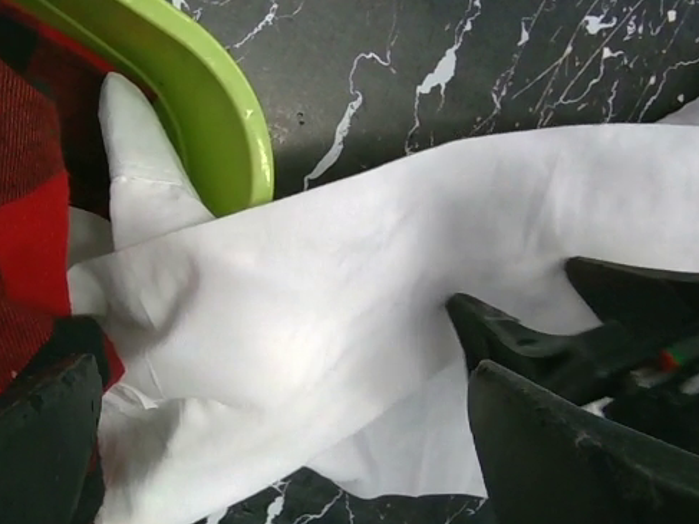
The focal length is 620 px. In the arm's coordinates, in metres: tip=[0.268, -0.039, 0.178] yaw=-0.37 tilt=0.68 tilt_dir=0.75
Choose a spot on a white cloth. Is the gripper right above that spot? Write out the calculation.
White cloth: at (270, 305)
Where the gripper would land: (216, 296)
Error right in the picture ≈ 0.021 m
Error up in the picture ≈ -0.007 m
Picture right, in the arm's axes = (cos(yaw), sin(yaw)) = (cos(-0.37), sin(-0.37)) = (0.932, -0.362)
Picture up, in the arm's axes = (-sin(yaw), cos(yaw)) = (0.362, 0.932)
Move = error right · picture right + error up · picture up = 0.021 · (0.932, -0.362) + (-0.007) · (0.362, 0.932) = (0.017, -0.014) m
Goal = tip + move = (0.268, -0.039) + (0.017, -0.014) = (0.285, -0.053) m
Length of the move = √(0.017² + (-0.014)²) = 0.022 m
Lined up (within 0.02 m)? 0.022 ≥ 0.02, so no
